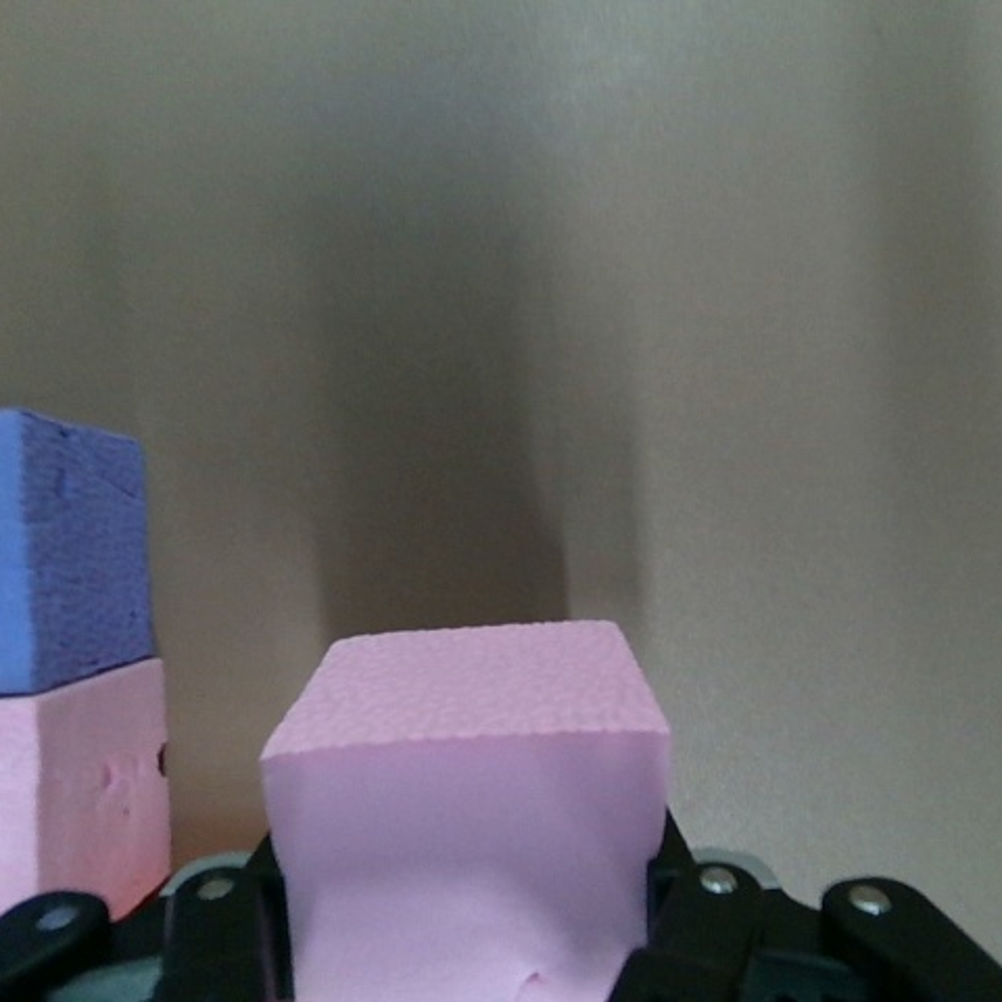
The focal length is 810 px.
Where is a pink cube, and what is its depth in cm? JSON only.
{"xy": [468, 781], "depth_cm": 11.4}
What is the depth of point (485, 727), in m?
0.116
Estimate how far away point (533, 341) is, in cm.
23.4
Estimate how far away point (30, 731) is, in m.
0.166
